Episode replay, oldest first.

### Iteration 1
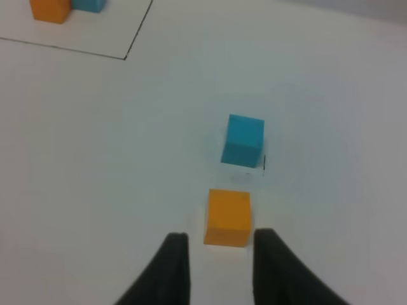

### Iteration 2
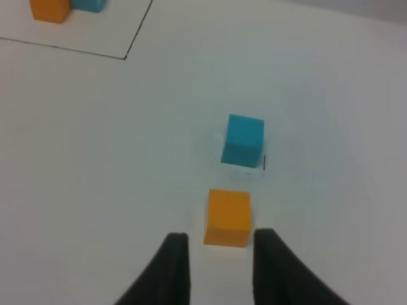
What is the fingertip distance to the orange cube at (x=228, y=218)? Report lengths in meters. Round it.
0.23 meters

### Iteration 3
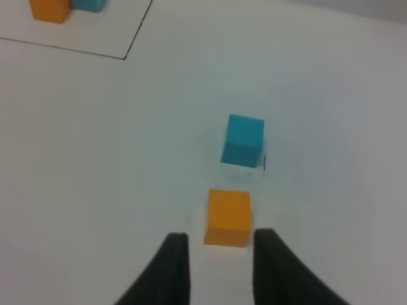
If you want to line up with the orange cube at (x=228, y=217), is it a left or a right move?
Right
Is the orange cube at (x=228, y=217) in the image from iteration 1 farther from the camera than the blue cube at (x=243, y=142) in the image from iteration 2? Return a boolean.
False

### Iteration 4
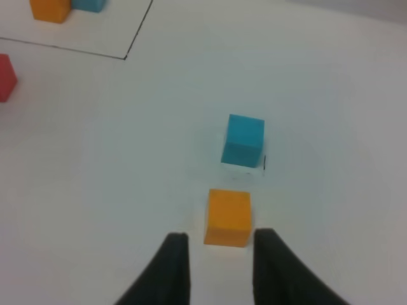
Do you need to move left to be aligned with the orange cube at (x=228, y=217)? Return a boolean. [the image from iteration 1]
False
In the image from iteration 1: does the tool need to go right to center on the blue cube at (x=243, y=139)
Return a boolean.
True
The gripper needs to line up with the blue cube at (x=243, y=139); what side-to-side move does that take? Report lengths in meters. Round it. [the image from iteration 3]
0.05 meters right
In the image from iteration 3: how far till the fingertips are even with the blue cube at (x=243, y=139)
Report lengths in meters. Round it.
0.28 meters
